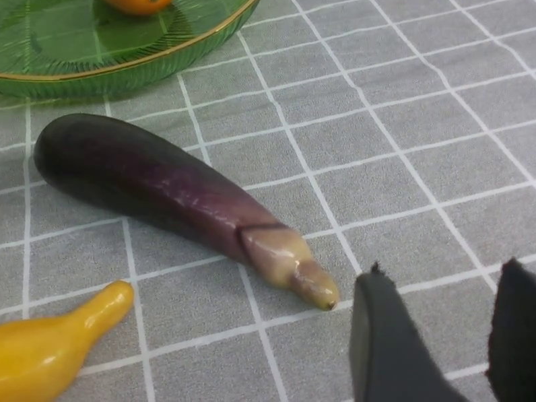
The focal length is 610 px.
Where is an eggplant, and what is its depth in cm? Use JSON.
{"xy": [106, 161], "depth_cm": 28.0}
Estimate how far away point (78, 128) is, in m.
0.298
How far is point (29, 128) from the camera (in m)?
0.363
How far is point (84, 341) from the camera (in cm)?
23.2
